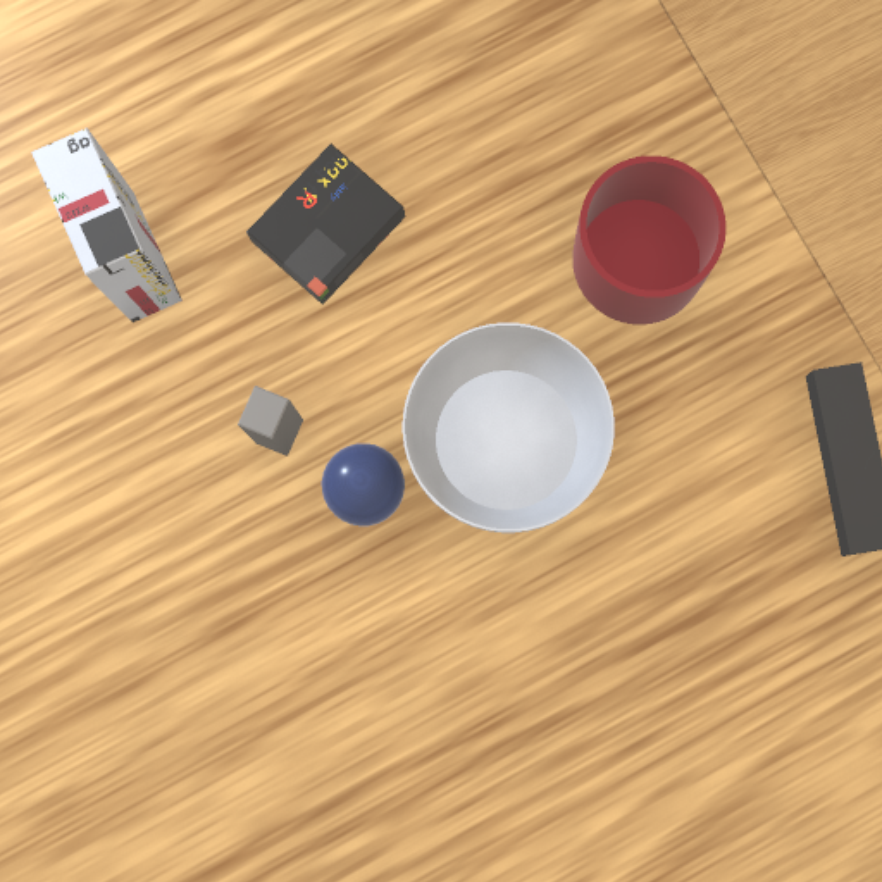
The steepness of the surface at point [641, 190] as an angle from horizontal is 89 deg.
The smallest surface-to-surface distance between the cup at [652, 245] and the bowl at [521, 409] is 3.2 centimeters.
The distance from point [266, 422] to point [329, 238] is 10.9 centimeters.
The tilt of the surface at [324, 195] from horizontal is 0 deg.
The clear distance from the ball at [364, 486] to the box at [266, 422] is 2.3 centimeters.
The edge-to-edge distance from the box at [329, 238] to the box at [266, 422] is 5.8 centimeters.
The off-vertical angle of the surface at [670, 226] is 90 deg.
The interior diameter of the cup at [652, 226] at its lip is 6.2 centimeters.
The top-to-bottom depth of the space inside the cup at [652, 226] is 5.3 centimeters.
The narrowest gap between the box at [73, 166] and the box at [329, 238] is 4.4 centimeters.
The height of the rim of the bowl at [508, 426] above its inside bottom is 4.0 centimeters.
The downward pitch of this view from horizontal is 81 deg.
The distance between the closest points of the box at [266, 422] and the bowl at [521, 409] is 5.2 centimeters.
